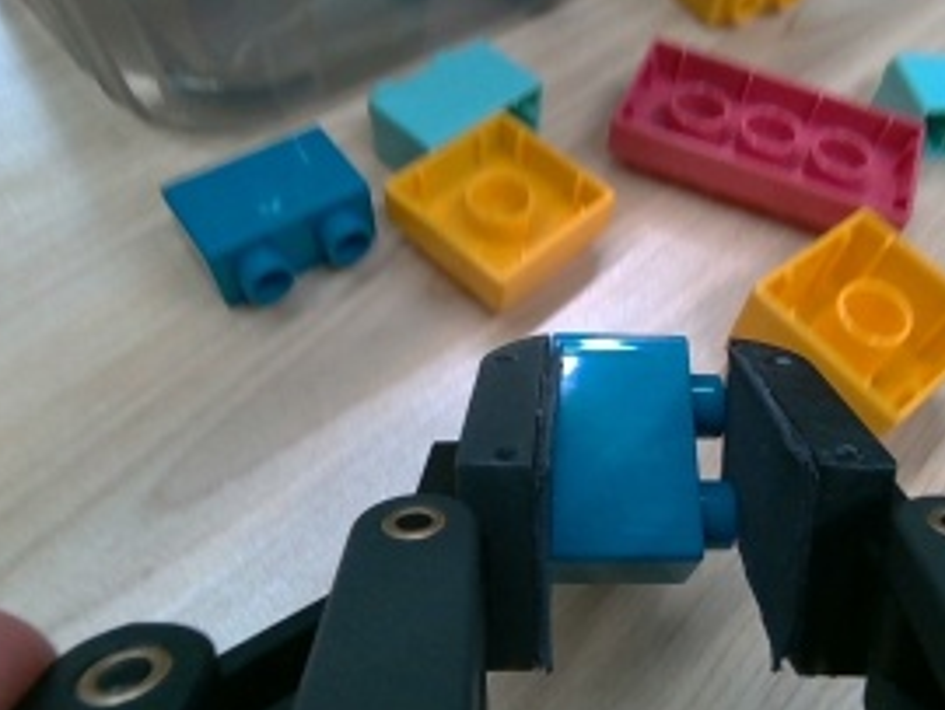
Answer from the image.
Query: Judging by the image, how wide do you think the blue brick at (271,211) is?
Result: about 31 mm
